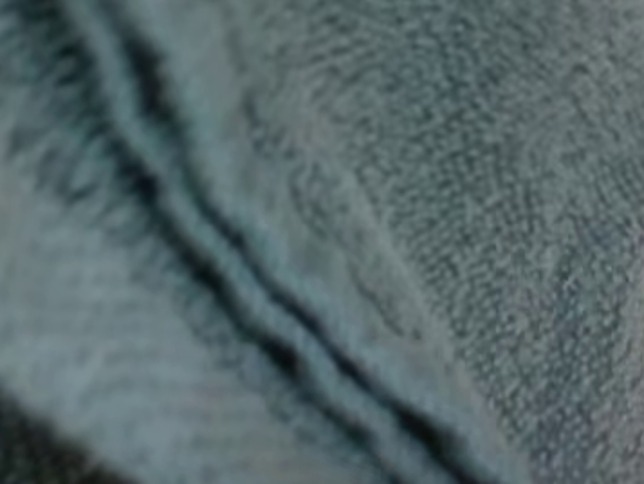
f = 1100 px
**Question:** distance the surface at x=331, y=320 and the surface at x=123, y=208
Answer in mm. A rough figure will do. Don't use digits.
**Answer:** Twenty-two millimetres

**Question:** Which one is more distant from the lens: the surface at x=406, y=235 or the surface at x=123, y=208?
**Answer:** The surface at x=406, y=235

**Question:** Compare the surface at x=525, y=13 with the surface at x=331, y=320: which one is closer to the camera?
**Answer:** The surface at x=331, y=320

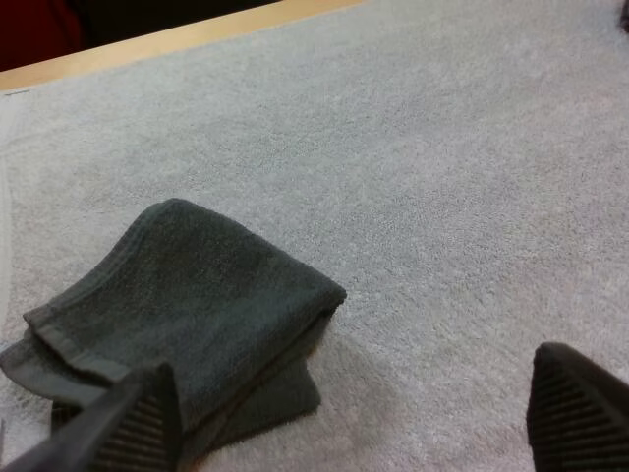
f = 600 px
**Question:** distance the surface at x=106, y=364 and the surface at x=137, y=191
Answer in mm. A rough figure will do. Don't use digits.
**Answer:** Two hundred ten millimetres

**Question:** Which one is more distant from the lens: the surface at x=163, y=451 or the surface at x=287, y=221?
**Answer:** The surface at x=287, y=221

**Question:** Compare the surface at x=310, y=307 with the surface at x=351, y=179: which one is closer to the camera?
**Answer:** The surface at x=310, y=307

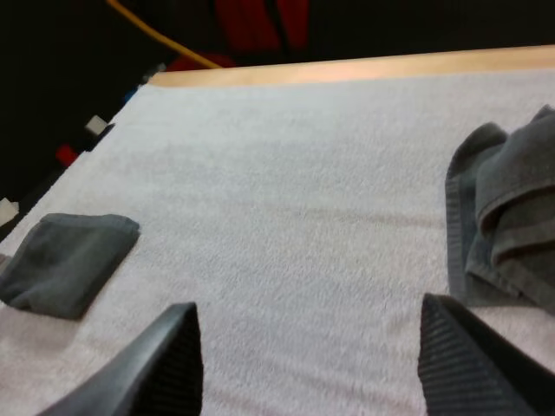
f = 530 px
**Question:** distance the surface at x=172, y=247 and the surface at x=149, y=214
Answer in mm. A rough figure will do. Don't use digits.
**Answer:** Ninety millimetres

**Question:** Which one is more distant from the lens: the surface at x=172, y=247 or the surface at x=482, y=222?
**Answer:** The surface at x=172, y=247

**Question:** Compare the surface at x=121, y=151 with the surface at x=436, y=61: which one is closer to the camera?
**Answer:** The surface at x=436, y=61

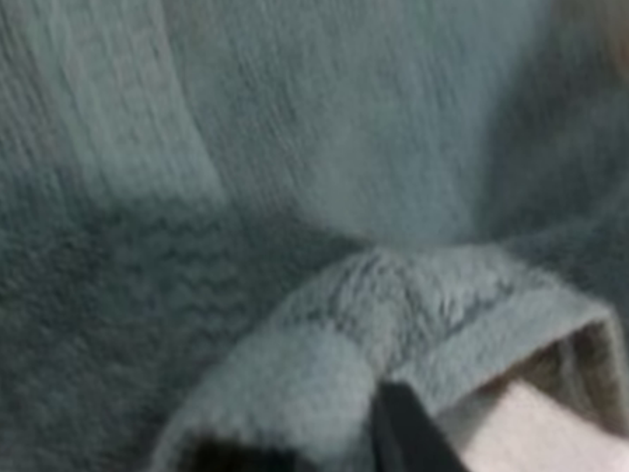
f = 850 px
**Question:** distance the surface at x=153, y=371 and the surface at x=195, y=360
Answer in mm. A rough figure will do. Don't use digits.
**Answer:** Seven millimetres

